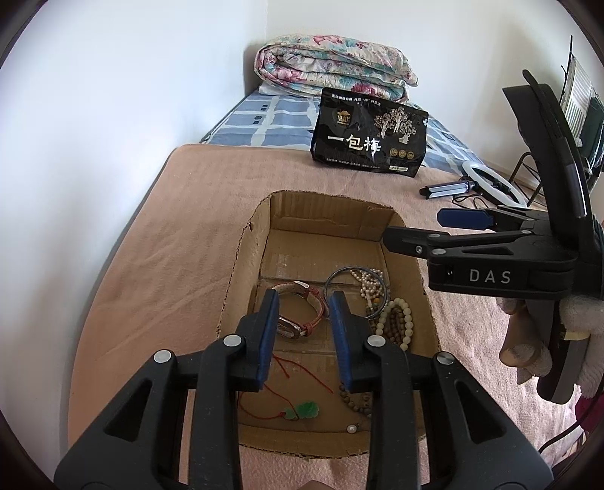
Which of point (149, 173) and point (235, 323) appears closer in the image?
point (235, 323)

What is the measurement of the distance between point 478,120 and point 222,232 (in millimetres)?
2029

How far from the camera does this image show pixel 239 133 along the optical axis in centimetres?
56.4

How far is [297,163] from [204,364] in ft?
1.368

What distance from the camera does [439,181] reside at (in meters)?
0.465

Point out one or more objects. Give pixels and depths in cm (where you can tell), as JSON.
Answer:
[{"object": "white pearl strand", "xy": [368, 283]}, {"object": "red strap", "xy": [298, 313], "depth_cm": 23.2}, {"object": "open cardboard box", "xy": [249, 260], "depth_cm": 23.3}, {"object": "black snack bag", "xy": [370, 141], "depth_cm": 41.3}, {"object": "folded floral quilt", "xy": [332, 75], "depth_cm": 83.7}]

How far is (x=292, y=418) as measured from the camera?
15.6cm

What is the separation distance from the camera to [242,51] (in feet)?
2.288

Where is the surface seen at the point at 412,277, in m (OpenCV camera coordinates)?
(0.114, 0.041, 0.222)

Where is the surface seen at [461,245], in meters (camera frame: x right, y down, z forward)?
(0.087, 0.004, 0.106)

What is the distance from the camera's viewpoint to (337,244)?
303 millimetres

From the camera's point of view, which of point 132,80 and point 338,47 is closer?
point 132,80

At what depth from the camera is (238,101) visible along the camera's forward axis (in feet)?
2.720

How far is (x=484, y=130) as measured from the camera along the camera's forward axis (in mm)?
1330

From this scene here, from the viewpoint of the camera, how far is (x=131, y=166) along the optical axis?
291 millimetres

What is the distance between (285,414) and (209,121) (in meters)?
0.704

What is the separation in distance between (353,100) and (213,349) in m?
0.443

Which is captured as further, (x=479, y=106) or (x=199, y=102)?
(x=479, y=106)
